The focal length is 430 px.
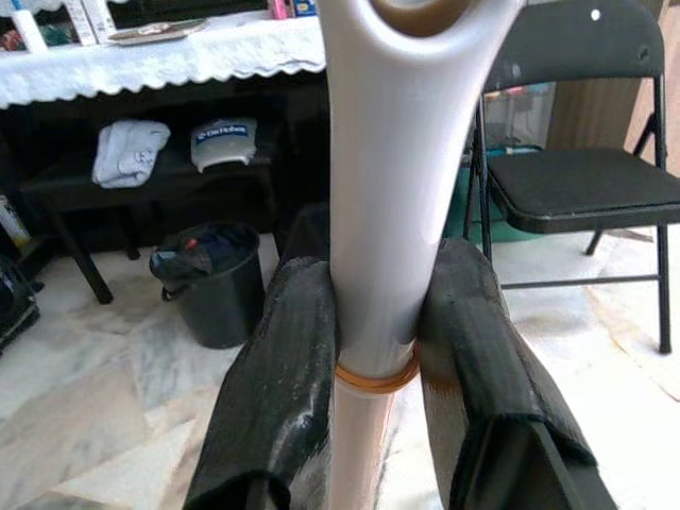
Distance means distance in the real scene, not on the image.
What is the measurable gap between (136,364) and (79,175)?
514 millimetres

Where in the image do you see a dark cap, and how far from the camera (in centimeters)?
(225, 143), 107.0 centimeters

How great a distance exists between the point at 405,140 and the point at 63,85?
1209mm

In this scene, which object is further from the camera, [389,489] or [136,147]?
[136,147]

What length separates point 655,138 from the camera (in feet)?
3.150

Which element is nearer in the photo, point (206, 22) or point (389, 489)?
point (389, 489)

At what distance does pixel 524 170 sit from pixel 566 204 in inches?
6.40

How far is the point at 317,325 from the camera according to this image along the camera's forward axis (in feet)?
0.240

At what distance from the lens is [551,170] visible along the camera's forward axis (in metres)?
0.963

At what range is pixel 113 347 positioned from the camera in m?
1.172

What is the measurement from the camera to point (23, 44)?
1072mm

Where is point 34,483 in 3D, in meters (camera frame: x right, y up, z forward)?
(-0.642, -0.478, 0.882)

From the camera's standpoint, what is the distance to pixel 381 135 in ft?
0.205

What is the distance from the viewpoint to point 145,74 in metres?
0.986

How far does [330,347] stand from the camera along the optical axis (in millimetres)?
71

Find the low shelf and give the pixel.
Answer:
(64,181)

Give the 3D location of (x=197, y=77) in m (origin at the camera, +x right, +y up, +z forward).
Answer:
(-0.342, 0.414, 0.992)

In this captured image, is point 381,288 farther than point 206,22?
No
